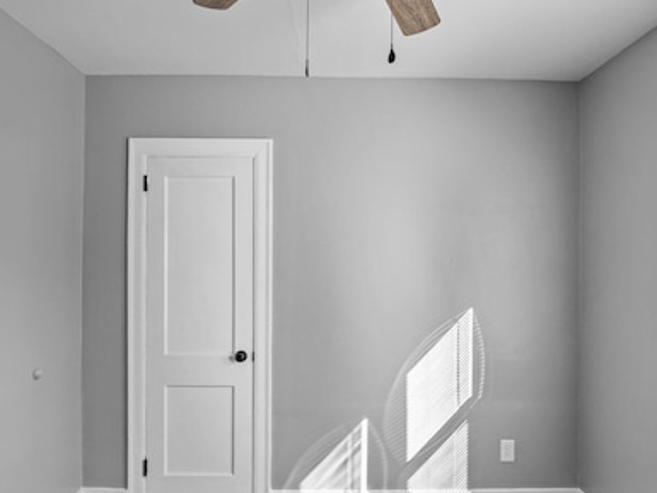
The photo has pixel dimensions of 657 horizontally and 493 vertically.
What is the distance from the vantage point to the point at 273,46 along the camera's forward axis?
3.10 meters

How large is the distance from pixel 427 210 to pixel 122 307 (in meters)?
1.88

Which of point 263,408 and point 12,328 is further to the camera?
point 263,408

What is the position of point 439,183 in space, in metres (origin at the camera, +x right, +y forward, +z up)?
(0.66, 3.59, 0.37)

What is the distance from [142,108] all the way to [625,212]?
2.73 metres

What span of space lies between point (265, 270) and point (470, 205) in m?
1.27

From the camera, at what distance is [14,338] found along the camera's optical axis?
2792 millimetres

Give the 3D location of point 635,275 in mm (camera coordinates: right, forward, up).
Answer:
(1513, 2958, -144)

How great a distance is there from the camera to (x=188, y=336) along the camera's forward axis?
3.53 m

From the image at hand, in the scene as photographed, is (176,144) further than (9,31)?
Yes

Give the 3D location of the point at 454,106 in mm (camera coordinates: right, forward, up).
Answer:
(748, 3603, 827)

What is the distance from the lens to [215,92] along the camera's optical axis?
359cm

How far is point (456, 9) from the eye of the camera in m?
2.64

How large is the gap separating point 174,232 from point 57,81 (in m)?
1.01

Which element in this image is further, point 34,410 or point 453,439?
point 453,439

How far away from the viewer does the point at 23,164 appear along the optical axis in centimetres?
289

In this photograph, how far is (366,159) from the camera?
141 inches

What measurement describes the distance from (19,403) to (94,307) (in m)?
0.80

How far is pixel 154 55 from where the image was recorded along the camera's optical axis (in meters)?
3.25

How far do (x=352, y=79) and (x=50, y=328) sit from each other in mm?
2175

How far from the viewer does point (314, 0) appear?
2577mm
